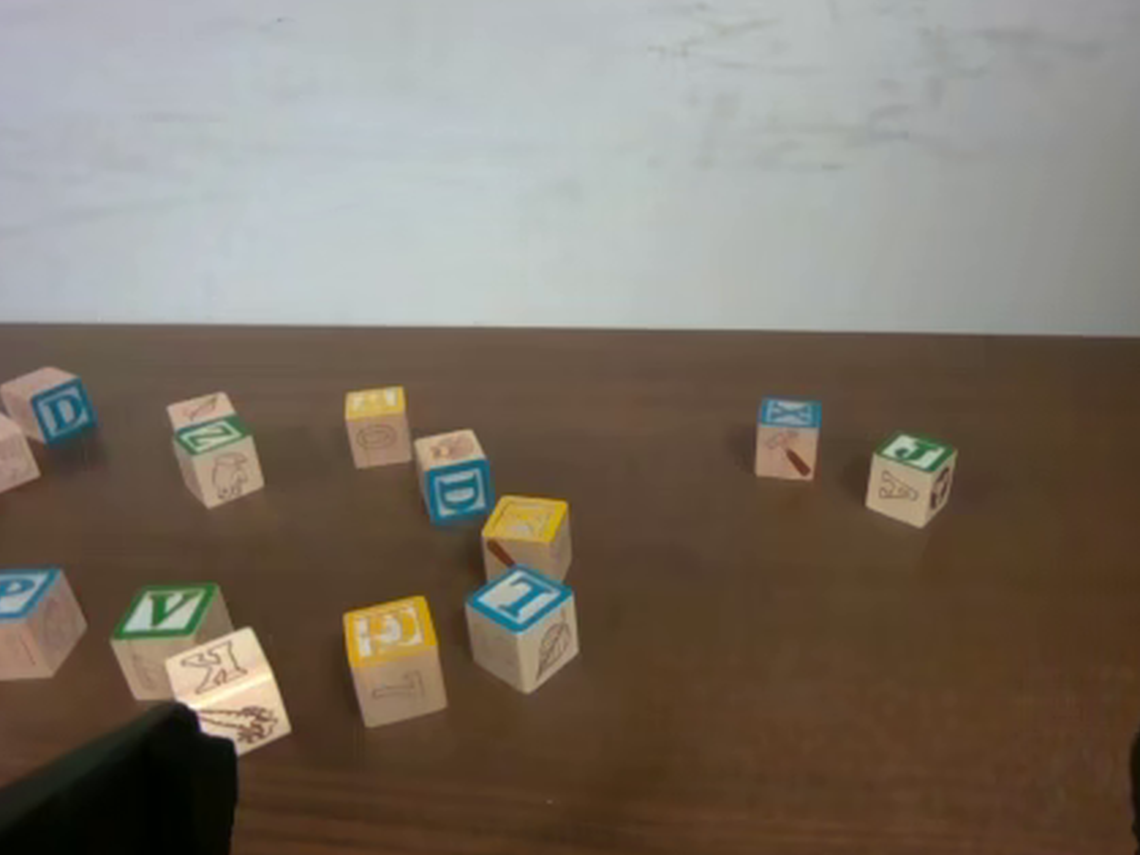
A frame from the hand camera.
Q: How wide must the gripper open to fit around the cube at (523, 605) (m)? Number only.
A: 0.04
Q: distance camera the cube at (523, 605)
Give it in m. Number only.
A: 0.33
